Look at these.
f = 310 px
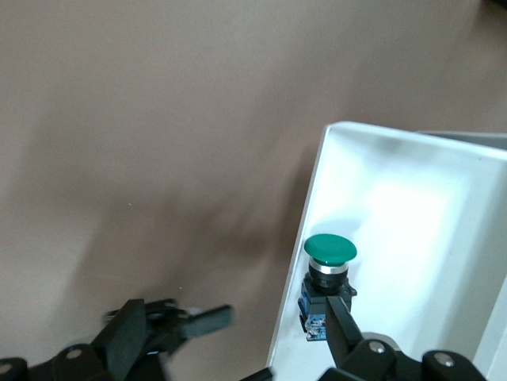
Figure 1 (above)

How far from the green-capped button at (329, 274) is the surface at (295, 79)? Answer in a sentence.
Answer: distance from the surface at (295, 79) to the green-capped button at (329, 274) is roughly 18.3cm
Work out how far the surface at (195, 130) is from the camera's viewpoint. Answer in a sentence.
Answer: The distance from the camera to the surface at (195, 130) is 30.1cm.
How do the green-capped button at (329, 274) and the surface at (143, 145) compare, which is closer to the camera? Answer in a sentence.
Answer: In this photo, of the green-capped button at (329, 274) and the surface at (143, 145), the one closer to the camera is the green-capped button at (329, 274).
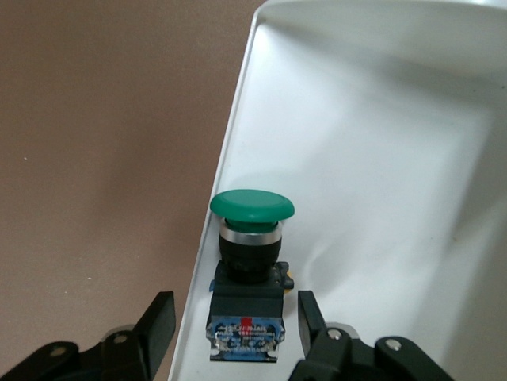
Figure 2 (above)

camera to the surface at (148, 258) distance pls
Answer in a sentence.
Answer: The surface at (148, 258) lies at roughly 25.2cm from the camera.
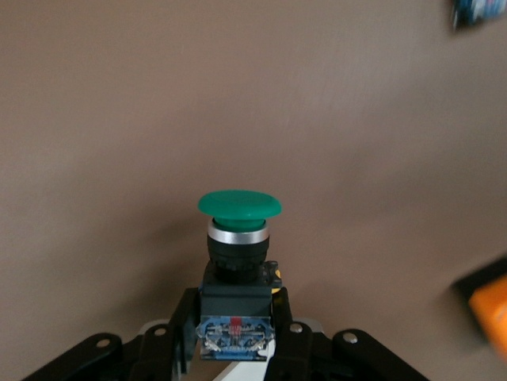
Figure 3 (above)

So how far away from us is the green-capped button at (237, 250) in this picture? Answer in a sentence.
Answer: From where the picture was taken, the green-capped button at (237, 250) is about 13.6cm away.
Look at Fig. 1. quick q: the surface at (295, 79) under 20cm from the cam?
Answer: no
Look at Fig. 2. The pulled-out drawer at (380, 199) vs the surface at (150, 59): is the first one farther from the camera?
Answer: no
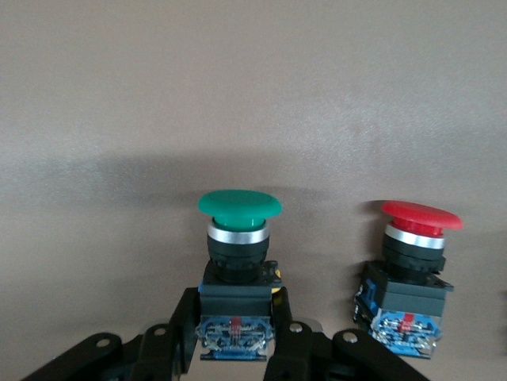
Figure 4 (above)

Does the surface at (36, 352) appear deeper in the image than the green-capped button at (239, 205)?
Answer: yes
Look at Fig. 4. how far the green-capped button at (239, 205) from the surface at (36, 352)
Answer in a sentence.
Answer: The distance from the green-capped button at (239, 205) to the surface at (36, 352) is 17.3cm.
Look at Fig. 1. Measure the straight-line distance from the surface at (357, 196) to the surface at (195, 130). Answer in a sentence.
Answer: From the surface at (357, 196) to the surface at (195, 130) it is 16.4cm.
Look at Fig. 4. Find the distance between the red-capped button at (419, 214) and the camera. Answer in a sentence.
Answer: In camera coordinates, the red-capped button at (419, 214) has a depth of 15.2cm.
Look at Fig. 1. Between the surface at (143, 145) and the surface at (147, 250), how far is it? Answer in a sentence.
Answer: The 3D distance between the surface at (147, 250) and the surface at (143, 145) comes to 11.1cm.
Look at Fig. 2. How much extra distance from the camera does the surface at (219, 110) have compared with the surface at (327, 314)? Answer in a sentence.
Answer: The extra depth of the surface at (219, 110) over the surface at (327, 314) is 6.1cm.
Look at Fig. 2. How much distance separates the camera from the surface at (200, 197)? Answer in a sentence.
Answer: Measured from the camera, the surface at (200, 197) is 24.3cm away.
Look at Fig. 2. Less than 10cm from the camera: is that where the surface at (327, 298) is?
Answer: no
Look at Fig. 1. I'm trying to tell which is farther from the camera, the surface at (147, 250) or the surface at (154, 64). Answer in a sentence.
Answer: Of the surface at (147, 250) and the surface at (154, 64), the camera is farther from the surface at (147, 250).
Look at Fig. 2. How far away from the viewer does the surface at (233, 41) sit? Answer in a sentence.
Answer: Looking through the camera, the surface at (233, 41) is about 22.3cm away.
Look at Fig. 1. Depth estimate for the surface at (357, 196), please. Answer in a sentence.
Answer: Relative to the camera, the surface at (357, 196) sits at a depth of 23.6cm.
